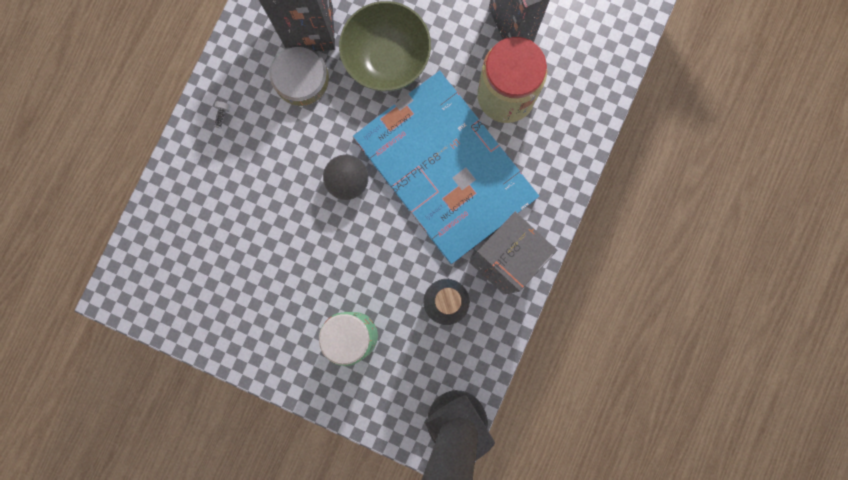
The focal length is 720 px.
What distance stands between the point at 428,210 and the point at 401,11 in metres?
0.299

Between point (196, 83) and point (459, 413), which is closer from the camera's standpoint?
point (459, 413)

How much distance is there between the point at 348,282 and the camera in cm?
106.7

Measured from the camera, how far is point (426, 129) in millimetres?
1069

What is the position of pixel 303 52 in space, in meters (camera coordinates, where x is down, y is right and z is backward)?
(-0.278, -0.179, -1.065)

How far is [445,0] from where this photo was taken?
3.632 feet

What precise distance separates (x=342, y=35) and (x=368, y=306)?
1.311 ft

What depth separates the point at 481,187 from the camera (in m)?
1.059

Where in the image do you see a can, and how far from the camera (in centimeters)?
(299, 75), 106.2 centimeters

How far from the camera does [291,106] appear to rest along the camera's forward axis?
43.05 inches

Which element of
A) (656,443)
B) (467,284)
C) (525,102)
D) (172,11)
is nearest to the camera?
(525,102)

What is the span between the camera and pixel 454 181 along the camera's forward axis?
106.1 cm

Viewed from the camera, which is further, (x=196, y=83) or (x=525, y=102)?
(x=196, y=83)

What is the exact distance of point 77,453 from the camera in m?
1.758

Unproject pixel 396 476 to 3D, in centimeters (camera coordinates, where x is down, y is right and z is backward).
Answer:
(57.5, -6.7, -174.5)

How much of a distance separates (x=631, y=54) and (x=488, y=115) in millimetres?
241

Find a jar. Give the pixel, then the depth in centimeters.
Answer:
(347,338), 92.9 centimeters

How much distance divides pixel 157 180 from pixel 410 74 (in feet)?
1.360

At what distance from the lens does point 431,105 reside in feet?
3.517
